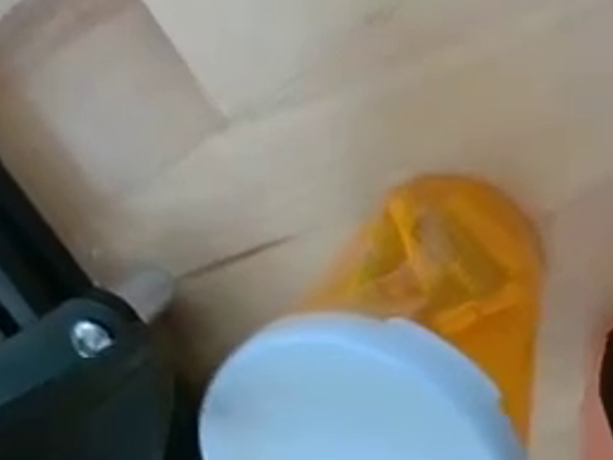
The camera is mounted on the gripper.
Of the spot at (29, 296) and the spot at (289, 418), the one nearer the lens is the spot at (289, 418).
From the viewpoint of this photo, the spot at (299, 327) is 0.097 m away.
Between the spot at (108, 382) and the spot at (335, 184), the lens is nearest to the spot at (108, 382).
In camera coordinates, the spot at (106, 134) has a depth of 0.176 m.
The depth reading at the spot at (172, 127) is 0.169 m.
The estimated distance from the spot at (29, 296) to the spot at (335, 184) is 0.077 m.
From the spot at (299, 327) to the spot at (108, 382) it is 0.024 m.
